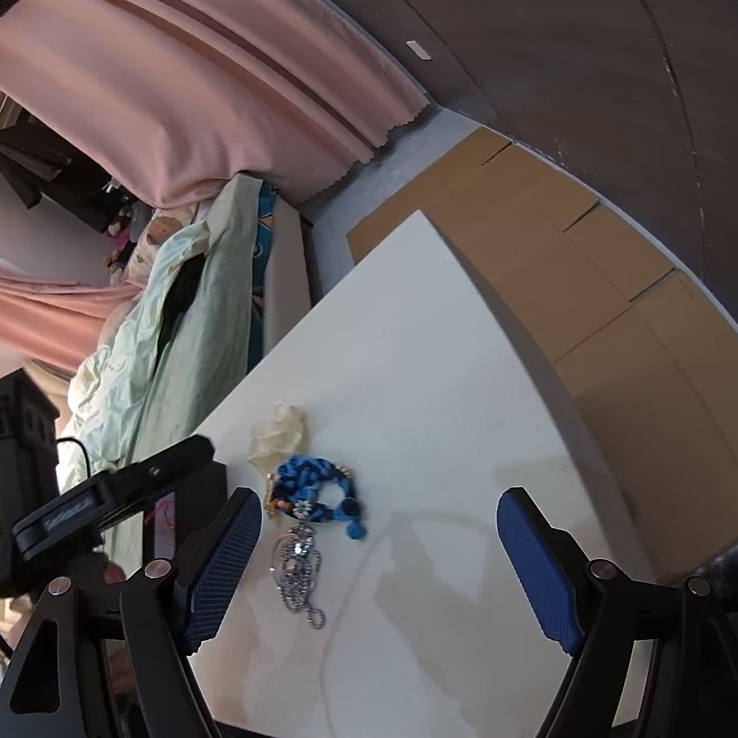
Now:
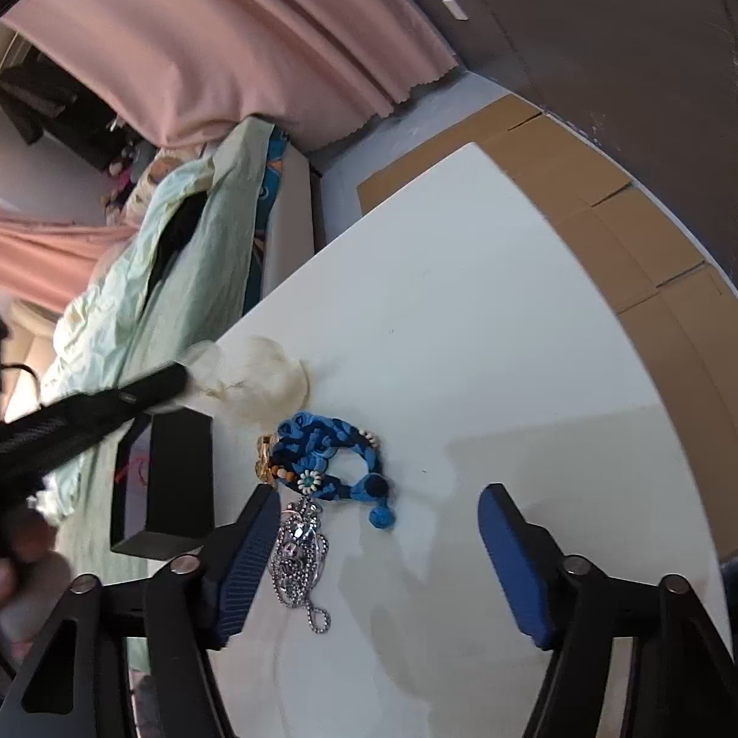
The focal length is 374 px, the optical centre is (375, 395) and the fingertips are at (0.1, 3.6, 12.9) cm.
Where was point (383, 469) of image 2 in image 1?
[356, 494]
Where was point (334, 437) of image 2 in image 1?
[319, 473]
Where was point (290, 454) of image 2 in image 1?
[288, 488]
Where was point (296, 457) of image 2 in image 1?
[292, 490]
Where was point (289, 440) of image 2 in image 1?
[286, 478]
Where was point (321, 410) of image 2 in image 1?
[314, 453]
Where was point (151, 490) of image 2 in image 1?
[177, 531]
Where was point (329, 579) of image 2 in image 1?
[323, 586]
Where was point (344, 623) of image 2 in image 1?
[336, 619]
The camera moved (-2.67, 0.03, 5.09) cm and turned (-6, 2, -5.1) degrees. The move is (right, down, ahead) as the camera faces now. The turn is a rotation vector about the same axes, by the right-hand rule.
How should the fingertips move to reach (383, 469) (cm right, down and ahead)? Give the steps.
Same point in image 1: (356, 494)
Lens distortion: small
Corrected for the turn = (356, 494) rotated by (6, -2, 5.1) degrees = (337, 451)
Parallax in x = 337 − 383 = -46 px
Pixels from centre = 337 − 375 = -38 px
Depth = (focal length × move right − pixels from centre × move ahead) ÷ parallax = (374 × (-2.67) − (-38) × 5.09) ÷ (-46) = (-998.58 − (-193.42)) ÷ (-46) = -805.16 ÷ (-46) = 17.5 cm
Right of the camera = (x − centre x) × depth ÷ focal length = (383 − 375) × 17.5 ÷ 374 = 0.4 cm
Down from the camera = (y − centre y) × depth ÷ focal length = (469 − 395) × 17.5 ÷ 374 = 3.5 cm
From the fingertips = (right, down, depth) − fingertips = (0.4, 3.5, 17.5) − (0.1, 3.6, 12.9) = (0.3, -0.1, 4.6) cm
Between the fingers? no
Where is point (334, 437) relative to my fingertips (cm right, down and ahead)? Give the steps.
Same point in image 1: (319, 473)
Lens distortion: small
Corrected for the turn = (319, 473) rotated by (6, -2, 5.1) degrees = (302, 427)
Parallax in x = 302 − 334 = -32 px
Pixels from centre = 302 − 375 = -73 px
Depth = (focal length × move right − pixels from centre × move ahead) ÷ parallax = (374 × (-2.67) − (-73) × 5.09) ÷ (-32) = (-998.58 − (-371.57)) ÷ (-32) = -627.01 ÷ (-32) = 19.6 cm
Right of the camera = (x − centre x) × depth ÷ focal length = (334 − 375) × 19.6 ÷ 374 = -2.1 cm
Down from the camera = (y − centre y) × depth ÷ focal length = (437 − 395) × 19.6 ÷ 374 = 2.2 cm
From the fingertips = (right, down, depth) − fingertips = (-2.1, 2.2, 19.6) − (0.1, 3.6, 12.9) = (-2.2, -1.4, 6.7) cm
Between the fingers? no
